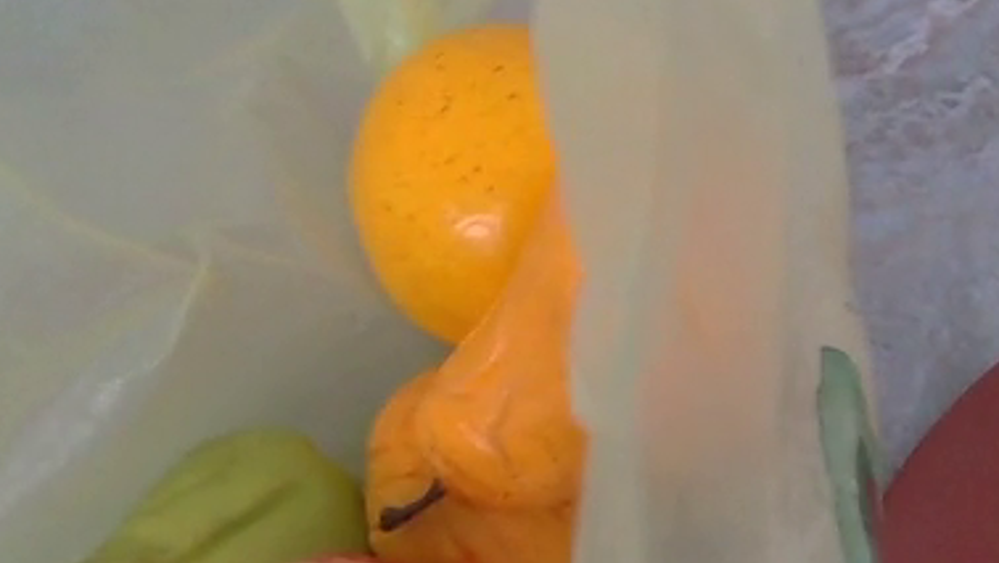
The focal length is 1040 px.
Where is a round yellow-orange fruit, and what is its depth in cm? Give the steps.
Pixel: (450, 167)
Edges: (388, 293), (518, 24)
Size in the image = √((518 − 388)² + (293 − 24)²) = 299 px
True size ≈ 6.7 cm
Depth = focal length × true size ÷ size in the image = 1040 × 6.7 ÷ 299 = 23.3 cm
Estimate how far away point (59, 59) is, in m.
0.306
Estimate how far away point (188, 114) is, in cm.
30.0
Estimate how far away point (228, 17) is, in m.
0.305
